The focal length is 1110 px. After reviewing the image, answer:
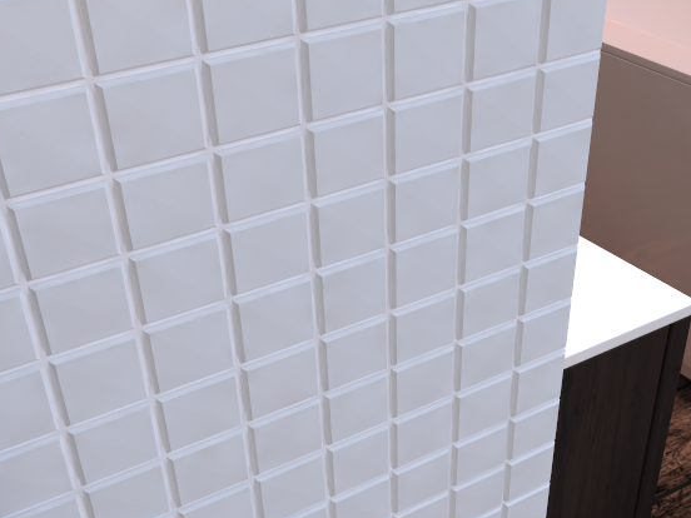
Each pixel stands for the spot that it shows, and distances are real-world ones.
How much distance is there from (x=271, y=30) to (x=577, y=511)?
0.73 metres

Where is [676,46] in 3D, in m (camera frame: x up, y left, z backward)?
(0.36, -0.57, -1.90)

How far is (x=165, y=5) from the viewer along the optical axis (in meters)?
0.20

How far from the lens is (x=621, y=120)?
6.39ft

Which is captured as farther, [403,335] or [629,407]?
[629,407]

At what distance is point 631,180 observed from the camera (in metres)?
1.98

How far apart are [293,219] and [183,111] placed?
4 cm

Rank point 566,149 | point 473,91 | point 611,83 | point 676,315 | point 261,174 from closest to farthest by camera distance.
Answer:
point 261,174 → point 473,91 → point 566,149 → point 676,315 → point 611,83

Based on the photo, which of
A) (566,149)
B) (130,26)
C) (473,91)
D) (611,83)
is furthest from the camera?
(611,83)

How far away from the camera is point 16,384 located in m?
0.22

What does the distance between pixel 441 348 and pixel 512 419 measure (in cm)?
5

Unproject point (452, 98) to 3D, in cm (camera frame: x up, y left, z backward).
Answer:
(4, -2, -25)

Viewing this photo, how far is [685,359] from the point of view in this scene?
2.06m

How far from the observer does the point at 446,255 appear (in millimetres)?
269

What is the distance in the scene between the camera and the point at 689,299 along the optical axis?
0.81 metres

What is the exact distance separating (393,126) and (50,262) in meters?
0.08

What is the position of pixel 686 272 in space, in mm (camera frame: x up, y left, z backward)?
(-23, -606, -1943)

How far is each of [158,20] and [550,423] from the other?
19cm

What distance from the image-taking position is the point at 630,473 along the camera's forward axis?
2.89 feet

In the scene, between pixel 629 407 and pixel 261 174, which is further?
pixel 629 407

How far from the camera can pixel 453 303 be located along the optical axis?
0.92 feet

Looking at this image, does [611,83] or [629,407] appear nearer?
[629,407]

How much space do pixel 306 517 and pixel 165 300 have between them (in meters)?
0.09
